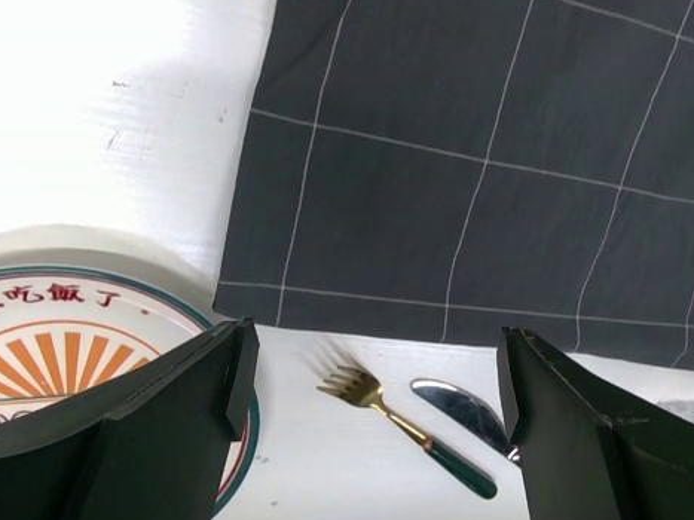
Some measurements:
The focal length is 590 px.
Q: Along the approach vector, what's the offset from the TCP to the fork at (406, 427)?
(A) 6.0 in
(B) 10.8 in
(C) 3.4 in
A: (C) 3.4 in
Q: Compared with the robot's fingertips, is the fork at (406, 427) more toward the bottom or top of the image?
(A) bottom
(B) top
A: (A) bottom
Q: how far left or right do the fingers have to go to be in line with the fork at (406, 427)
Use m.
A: 0.012 m to the right
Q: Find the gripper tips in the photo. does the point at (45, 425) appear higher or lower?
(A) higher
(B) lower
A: (B) lower
